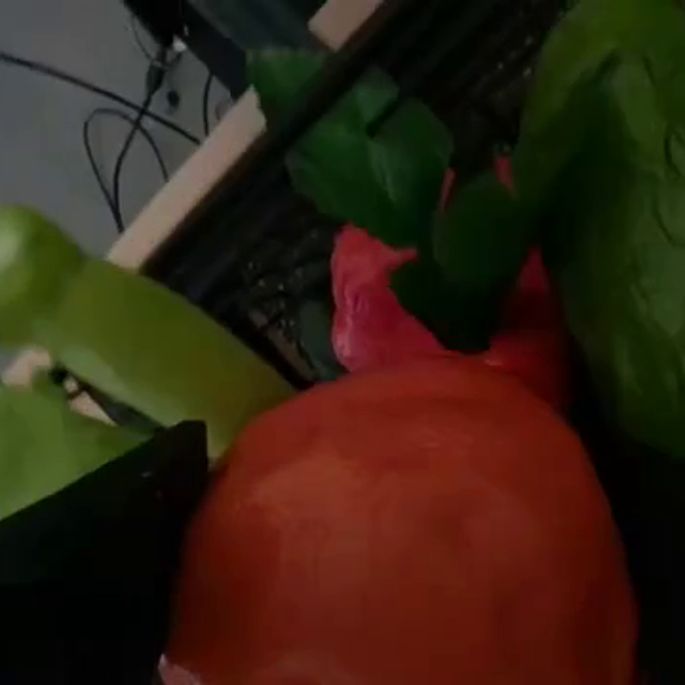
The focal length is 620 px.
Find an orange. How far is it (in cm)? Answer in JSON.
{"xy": [406, 558], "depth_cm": 7.0}
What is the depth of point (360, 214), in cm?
11.3
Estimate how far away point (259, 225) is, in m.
0.222
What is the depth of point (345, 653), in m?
0.068
